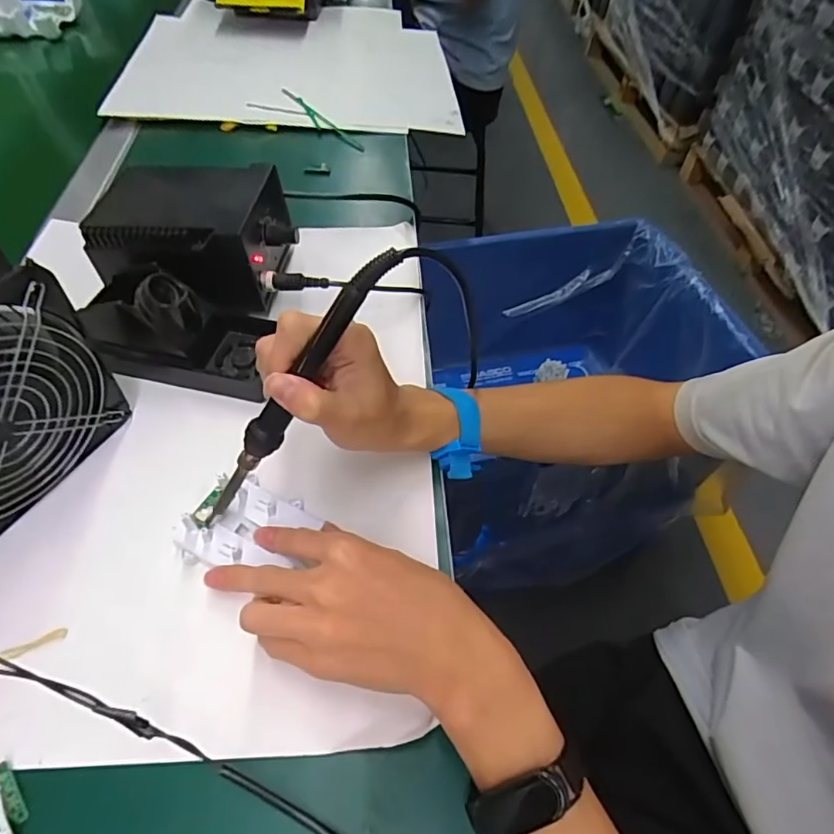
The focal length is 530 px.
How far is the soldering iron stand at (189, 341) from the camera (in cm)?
42.7
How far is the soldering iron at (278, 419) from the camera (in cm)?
30.4
